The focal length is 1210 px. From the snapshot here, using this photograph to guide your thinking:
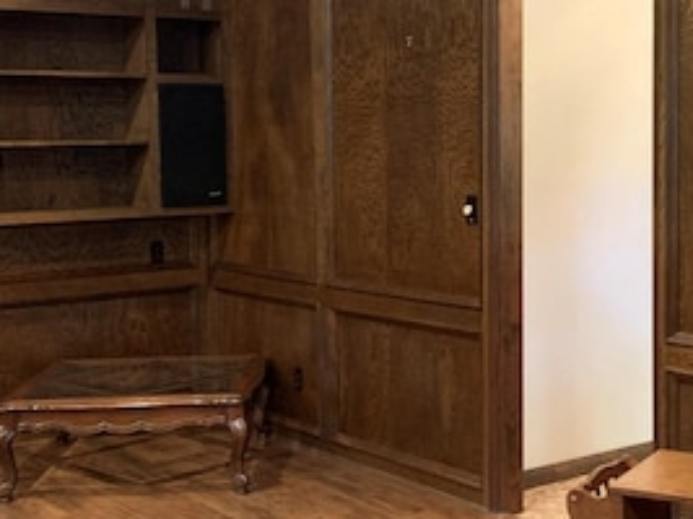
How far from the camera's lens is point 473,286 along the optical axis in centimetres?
454

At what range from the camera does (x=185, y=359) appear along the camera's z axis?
544 cm

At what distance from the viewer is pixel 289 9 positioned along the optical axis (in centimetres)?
546

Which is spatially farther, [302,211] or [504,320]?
[302,211]

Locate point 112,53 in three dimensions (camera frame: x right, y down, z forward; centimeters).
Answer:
(-113, -101, 600)

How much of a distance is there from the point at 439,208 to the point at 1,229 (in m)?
2.23

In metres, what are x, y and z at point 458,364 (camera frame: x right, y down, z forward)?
(0.43, 0.40, 4.65)

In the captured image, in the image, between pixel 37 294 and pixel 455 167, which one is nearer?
pixel 455 167

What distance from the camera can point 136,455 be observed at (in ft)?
17.9

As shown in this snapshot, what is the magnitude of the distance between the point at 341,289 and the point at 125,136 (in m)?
1.45

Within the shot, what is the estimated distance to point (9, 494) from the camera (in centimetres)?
486

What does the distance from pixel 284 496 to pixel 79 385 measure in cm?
95

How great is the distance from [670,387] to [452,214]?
4.03 ft

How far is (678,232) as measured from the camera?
3660 mm

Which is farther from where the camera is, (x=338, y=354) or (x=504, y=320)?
(x=338, y=354)

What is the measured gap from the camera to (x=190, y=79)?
19.2 ft

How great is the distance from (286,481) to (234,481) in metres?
0.23

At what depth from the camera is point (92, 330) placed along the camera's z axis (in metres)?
6.02

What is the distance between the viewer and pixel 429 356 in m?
4.80

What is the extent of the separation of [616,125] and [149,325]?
257cm

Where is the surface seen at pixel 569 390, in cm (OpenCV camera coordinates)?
(92, 54, 492)
